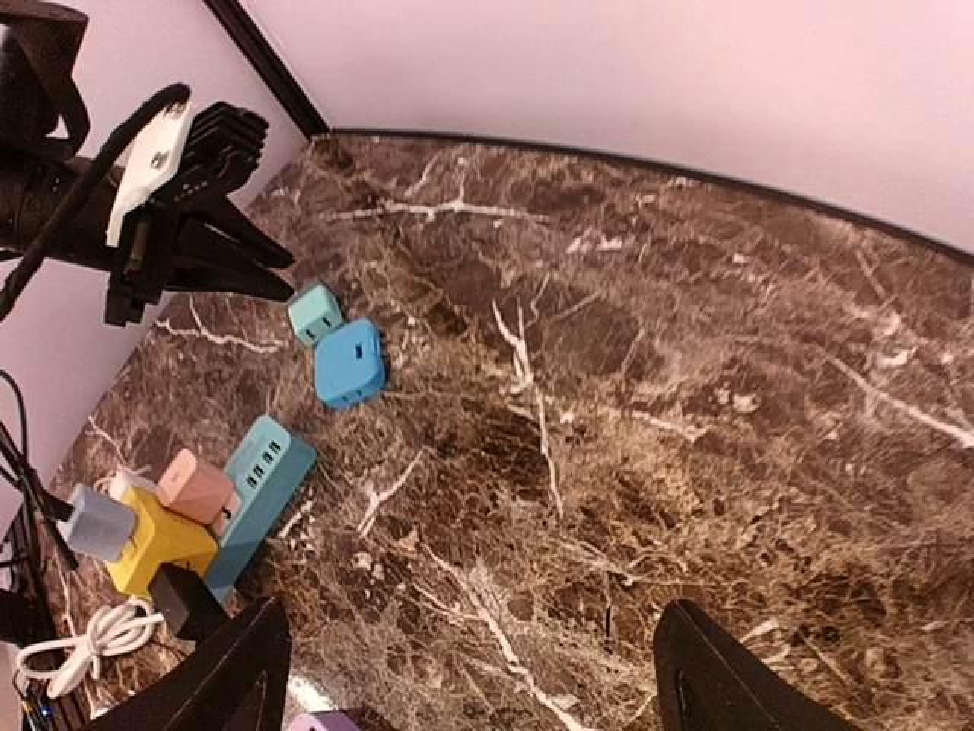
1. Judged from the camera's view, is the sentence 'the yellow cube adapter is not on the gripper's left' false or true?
false
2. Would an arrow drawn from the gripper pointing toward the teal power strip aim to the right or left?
left
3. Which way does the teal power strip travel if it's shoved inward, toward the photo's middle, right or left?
right
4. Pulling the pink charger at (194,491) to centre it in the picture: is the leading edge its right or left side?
right
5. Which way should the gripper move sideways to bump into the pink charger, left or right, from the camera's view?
left
